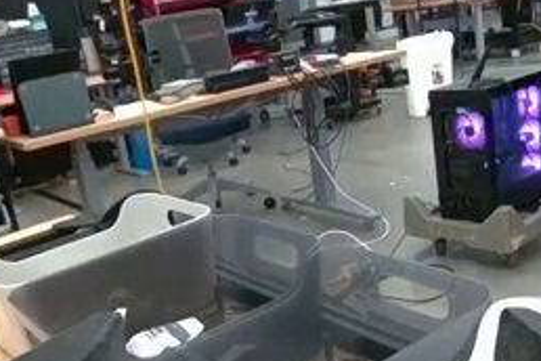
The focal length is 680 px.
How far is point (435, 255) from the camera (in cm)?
242.3
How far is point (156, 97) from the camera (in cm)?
225.2
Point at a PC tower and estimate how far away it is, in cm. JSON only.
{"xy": [498, 118], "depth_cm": 223.9}
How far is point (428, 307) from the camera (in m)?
0.430
